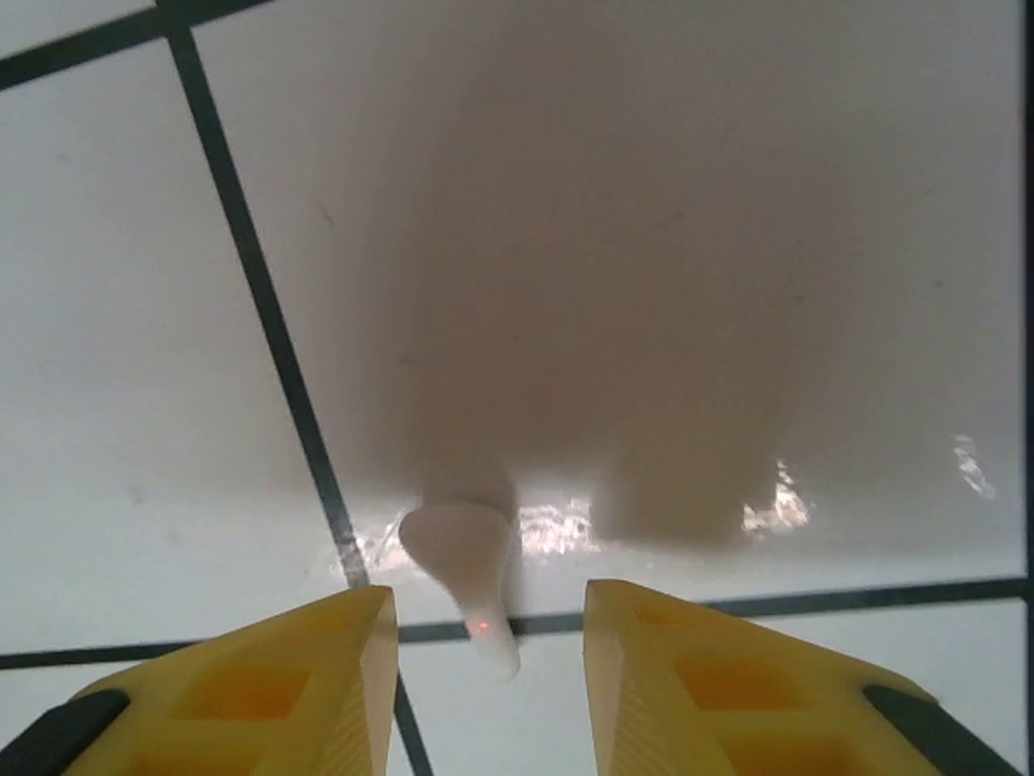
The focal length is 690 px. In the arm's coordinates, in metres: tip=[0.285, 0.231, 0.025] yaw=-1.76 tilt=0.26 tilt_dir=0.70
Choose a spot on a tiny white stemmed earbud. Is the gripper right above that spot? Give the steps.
Tiny white stemmed earbud: at (461, 558)
Spot straight below the gripper: (506, 562)
Offset right in the picture ≈ -0.006 m
Offset up in the picture ≈ 0.001 m
Picture right, in the arm's axes = (cos(yaw), sin(yaw)) = (cos(-1.76), sin(-1.76)) = (-0.188, -0.982)
Picture up, in the arm's axes = (-sin(yaw), cos(yaw)) = (0.982, -0.188)
Move = offset right · picture right + offset up · picture up = -0.006 · (-0.188, -0.982) + 0.001 · (0.982, -0.188) = (0.002, 0.006) m
Target = tip + move = (0.285, 0.231) + (0.002, 0.006) = (0.287, 0.237) m
Length of the move = √(0.002² + 0.006²) = 0.006 m
Lined up (within 0.02 m)? 0.006 < 0.02, so yes
